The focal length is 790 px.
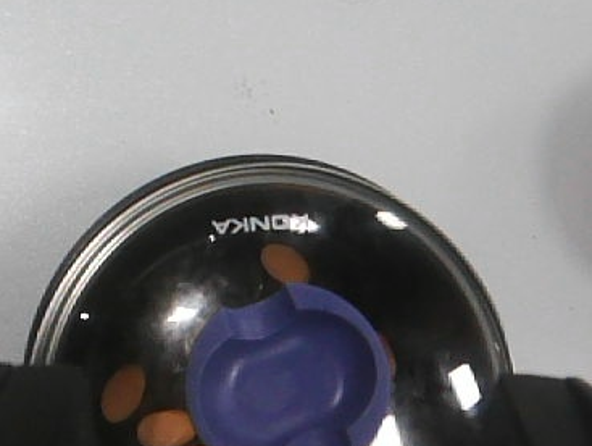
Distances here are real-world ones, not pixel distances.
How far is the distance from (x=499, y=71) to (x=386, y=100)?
0.062 metres

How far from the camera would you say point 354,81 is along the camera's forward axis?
401mm

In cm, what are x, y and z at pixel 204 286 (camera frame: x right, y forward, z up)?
(-3.2, 27.2, -2.2)

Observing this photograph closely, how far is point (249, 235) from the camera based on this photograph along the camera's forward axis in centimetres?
28.1

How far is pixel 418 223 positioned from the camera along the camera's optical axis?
0.295 m

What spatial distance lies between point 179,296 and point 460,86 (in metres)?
0.206

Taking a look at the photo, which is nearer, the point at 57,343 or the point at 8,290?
the point at 57,343

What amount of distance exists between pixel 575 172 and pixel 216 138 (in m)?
0.180

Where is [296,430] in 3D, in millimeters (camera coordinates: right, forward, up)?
(0, 229, -60)

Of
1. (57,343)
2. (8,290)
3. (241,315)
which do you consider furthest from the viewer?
(8,290)

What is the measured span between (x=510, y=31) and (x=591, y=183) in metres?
0.088

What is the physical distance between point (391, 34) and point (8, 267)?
219 mm

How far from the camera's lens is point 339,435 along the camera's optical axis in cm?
23.3

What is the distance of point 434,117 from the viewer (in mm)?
402

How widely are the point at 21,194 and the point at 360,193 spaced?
16.8cm

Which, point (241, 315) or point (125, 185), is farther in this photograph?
point (125, 185)

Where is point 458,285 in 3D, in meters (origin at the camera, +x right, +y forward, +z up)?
(0.059, 0.290, -0.023)

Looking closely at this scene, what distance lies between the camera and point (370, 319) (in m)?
0.279

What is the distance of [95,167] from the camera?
1.230 feet

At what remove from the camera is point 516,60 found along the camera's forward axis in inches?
16.33

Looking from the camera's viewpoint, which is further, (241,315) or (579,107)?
(579,107)

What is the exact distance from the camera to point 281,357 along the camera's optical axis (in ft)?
0.773

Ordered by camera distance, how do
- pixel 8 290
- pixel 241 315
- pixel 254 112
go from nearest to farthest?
pixel 241 315 < pixel 8 290 < pixel 254 112
